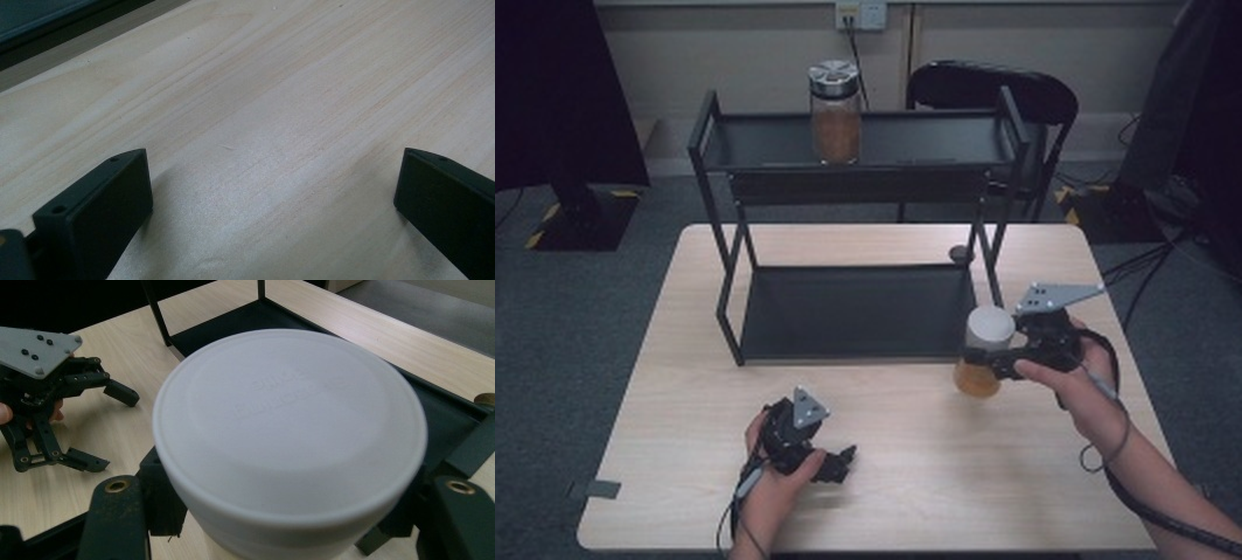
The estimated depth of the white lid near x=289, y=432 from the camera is seven centimetres.
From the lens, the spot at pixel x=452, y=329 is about one hundred forty-one centimetres away.
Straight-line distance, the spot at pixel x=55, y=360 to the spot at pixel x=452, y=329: one hundred eighty-three centimetres.
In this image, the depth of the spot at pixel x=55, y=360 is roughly twenty-one centimetres.
